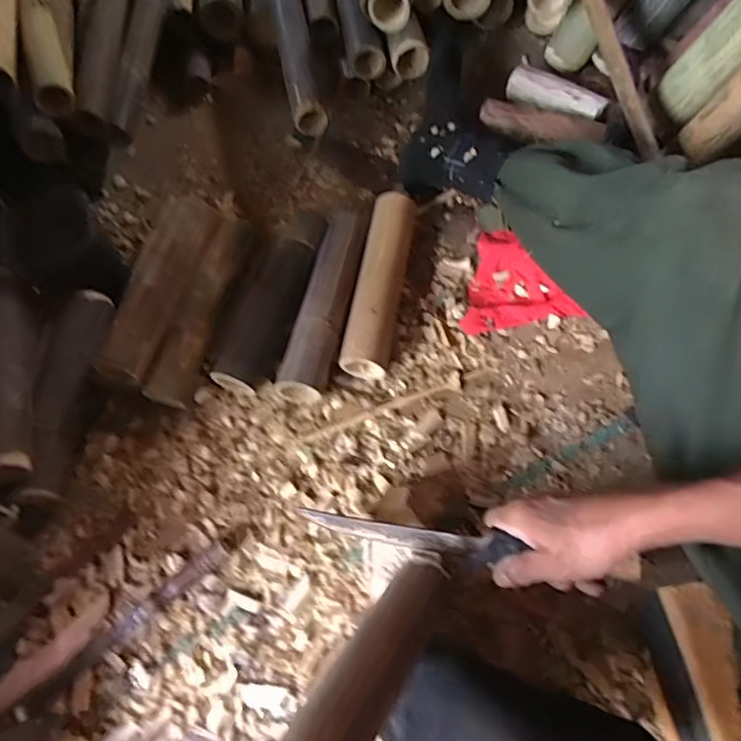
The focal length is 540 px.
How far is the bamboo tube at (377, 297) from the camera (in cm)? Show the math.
Opposite edges: (402, 193), (360, 379)
Physical size: about 25.1 cm
Size in pixels = sqrt((402 - 360)^2 + (379 - 193)^2) = 191 px
Distance = focal length * physical size / size in pixels = 540 * 25.1 / 191 = 71.0 cm
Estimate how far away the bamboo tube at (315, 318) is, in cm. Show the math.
Opposite edges: (359, 209), (294, 401)
Physical size: about 26.4 cm
Size in pixels = sqrt((359 - 294)^2 + (401 - 209)^2) = 203 px
Distance = focal length * physical size / size in pixels = 540 * 26.4 / 203 = 70.2 cm
